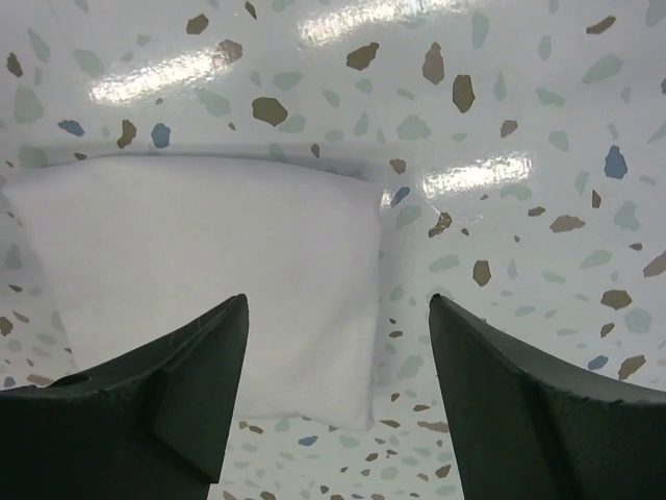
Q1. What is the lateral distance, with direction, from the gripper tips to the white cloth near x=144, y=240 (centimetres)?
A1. That's 13.5 cm to the left.

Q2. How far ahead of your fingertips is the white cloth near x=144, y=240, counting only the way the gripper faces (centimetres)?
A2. About 10.7 cm, forward only.

